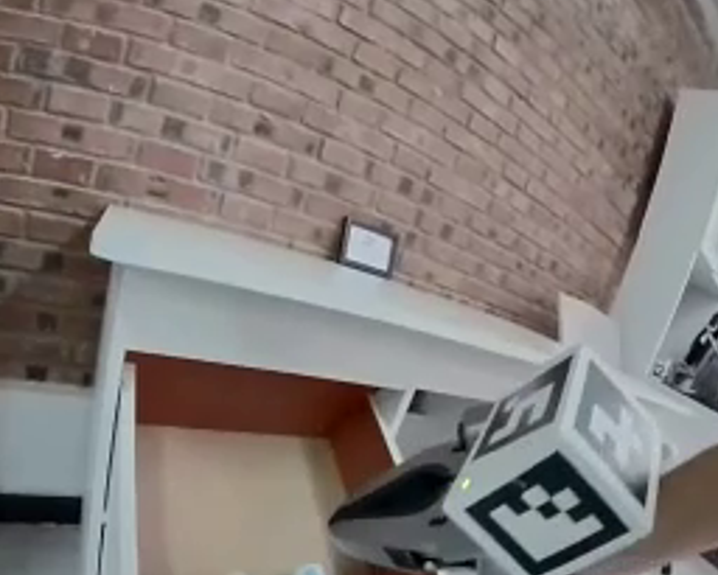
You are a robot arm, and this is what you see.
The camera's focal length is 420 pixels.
| the spot at pixel 234,136 depth value | 84.2 centimetres. |
| the spot at pixel 632,194 depth value | 171.2 centimetres. |
| the brick wall @ 228,23 depth value | 78.3 centimetres. |
| the spot at pixel 354,478 depth value | 48.4 centimetres. |
